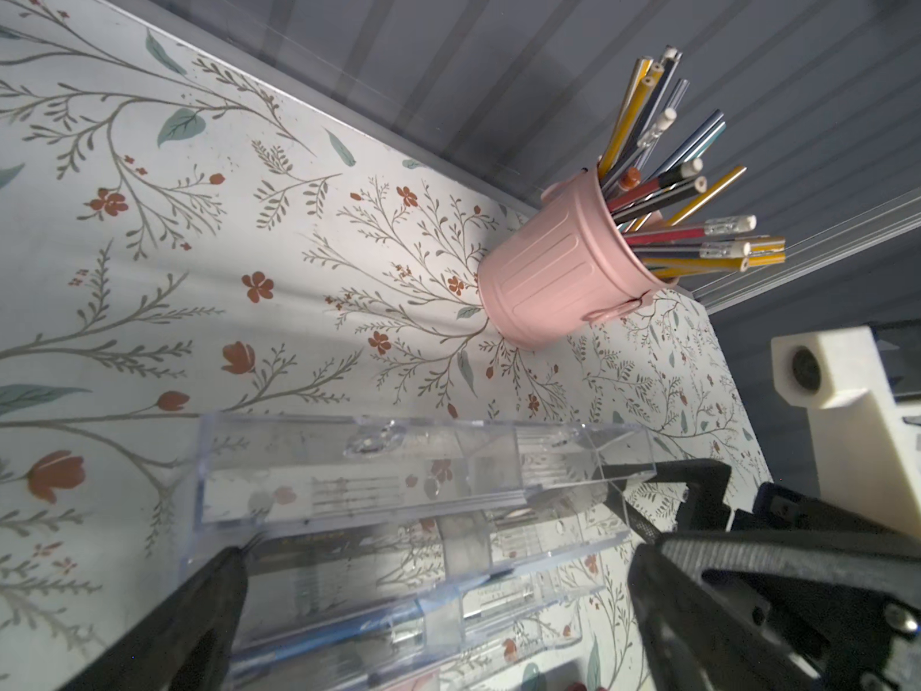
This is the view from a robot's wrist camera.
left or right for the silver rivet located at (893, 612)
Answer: right
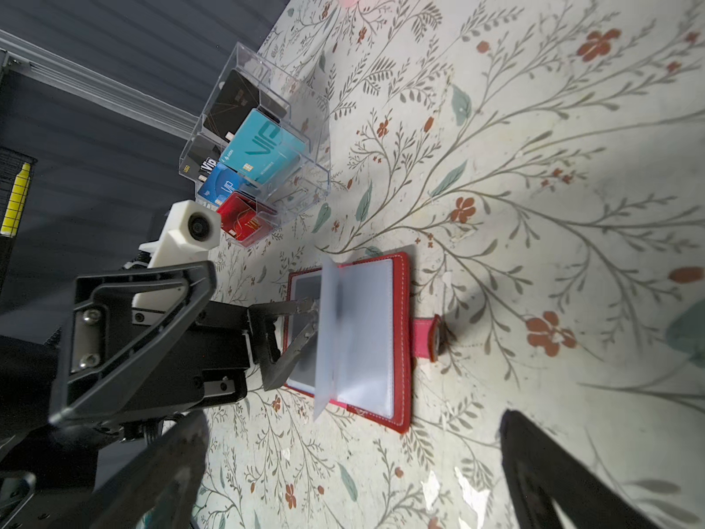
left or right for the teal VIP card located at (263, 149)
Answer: left
